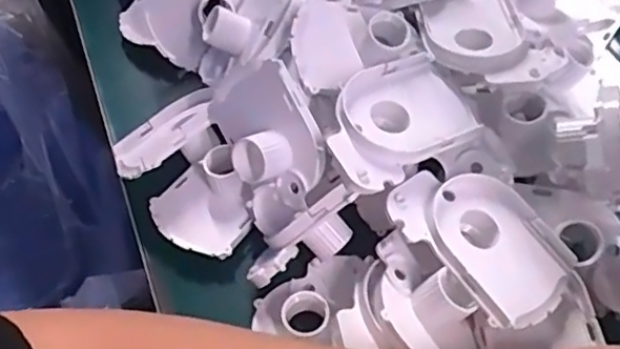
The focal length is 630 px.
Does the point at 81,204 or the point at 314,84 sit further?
the point at 81,204

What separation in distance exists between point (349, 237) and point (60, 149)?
0.46m

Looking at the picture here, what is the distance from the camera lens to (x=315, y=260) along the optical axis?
1.283 ft

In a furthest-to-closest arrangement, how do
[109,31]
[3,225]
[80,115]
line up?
[3,225], [80,115], [109,31]

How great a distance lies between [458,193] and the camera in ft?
1.18

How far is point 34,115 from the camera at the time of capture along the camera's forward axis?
0.70 meters

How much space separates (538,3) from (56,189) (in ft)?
1.86

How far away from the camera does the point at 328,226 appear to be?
15.11 inches

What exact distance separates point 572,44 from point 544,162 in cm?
9.6

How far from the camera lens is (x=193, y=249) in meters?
0.40

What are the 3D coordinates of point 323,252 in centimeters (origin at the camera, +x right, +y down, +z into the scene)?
(0.8, 4.8, 38.9)

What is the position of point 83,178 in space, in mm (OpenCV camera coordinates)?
(-250, 4, 695)

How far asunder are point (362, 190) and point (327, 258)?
0.216 ft

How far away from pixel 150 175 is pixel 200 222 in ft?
0.16

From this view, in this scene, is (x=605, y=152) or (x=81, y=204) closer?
(x=605, y=152)

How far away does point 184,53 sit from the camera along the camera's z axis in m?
0.49

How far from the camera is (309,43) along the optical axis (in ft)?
1.29

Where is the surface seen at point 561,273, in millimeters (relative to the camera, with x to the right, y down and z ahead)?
(140, 55, 350)

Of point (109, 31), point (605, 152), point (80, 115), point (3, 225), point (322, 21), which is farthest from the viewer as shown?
point (3, 225)

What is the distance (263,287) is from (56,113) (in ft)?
1.36

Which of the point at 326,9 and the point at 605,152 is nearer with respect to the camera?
the point at 605,152

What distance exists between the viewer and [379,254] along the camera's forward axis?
0.35 m

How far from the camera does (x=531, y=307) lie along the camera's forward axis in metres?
0.33
